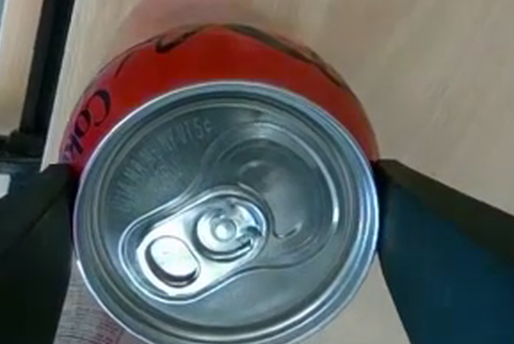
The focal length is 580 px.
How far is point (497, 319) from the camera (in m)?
0.07
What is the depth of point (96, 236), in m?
0.10
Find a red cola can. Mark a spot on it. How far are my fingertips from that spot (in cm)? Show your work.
Where the fingertips would meet: at (226, 191), depth ≈ 11.0 cm
Red cola can: at (223, 148), depth ≈ 9.8 cm
Forward = object depth - fingertip depth = 9.8 - 11.0 = -1.2 cm
Right of the fingertips ≈ -0.2 cm
Down from the fingertips ≈ -0.9 cm
Total distance = √(forward² + right² + down²) = √((-1.2)² + (-0.2)² + (-0.9)²) = 1.5 cm
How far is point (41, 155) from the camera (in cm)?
25.4
